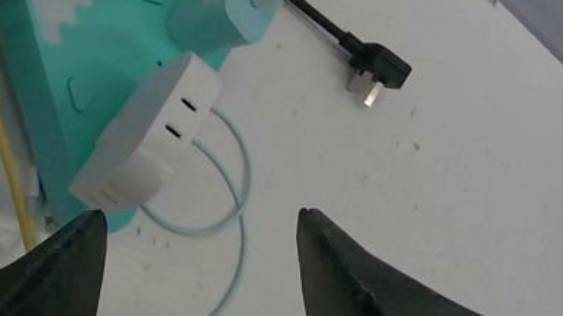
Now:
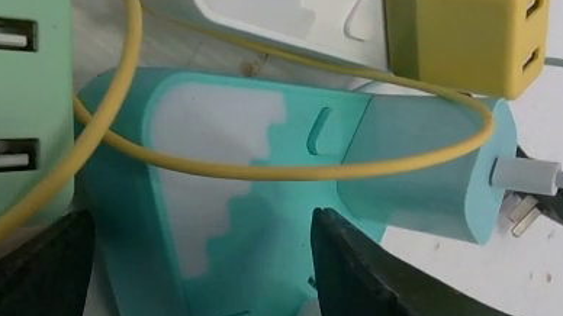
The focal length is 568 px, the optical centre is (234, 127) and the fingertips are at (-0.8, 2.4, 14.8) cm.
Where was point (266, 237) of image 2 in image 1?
[106, 36]
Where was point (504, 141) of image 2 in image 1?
out of view
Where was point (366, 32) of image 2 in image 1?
out of view
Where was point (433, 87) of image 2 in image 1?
out of view
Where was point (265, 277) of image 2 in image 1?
[108, 64]
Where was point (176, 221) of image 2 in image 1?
[39, 16]
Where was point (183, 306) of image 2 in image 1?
[45, 67]
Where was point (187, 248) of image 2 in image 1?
[46, 29]
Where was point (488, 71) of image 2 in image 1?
out of view
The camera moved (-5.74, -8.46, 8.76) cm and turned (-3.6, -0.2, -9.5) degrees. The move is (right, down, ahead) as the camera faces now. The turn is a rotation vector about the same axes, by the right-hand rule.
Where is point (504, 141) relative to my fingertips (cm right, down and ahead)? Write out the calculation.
Same point in image 1: out of view, so can't triangulate
Depth ~ 17.1 cm
Right of the camera = (x - centre x) * depth / focal length = (504 - 234) * 17.1 / 568 = 8.1 cm
Down from the camera = (y - centre y) * depth / focal length = (141 - 127) * 17.1 / 568 = 0.4 cm
From the fingertips = (right, down, depth) - fingertips = (8.1, 0.4, 17.1) - (-0.8, 2.4, 14.8) = (8.9, -2.0, 2.3) cm
Between the fingers? no
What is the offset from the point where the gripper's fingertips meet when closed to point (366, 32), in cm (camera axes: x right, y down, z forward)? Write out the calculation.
Same point in image 1: out of view, so can't triangulate
Depth ~ 18.8 cm
Right of the camera = (x - centre x) * depth / focal length = (366 - 234) * 18.8 / 568 = 4.4 cm
Down from the camera = (y - centre y) * depth / focal length = (32 - 127) * 18.8 / 568 = -3.1 cm
From the fingertips = (right, down, depth) - fingertips = (4.4, -3.1, 18.8) - (-0.8, 2.4, 14.8) = (5.2, -5.5, 4.0) cm
Between the fingers? no
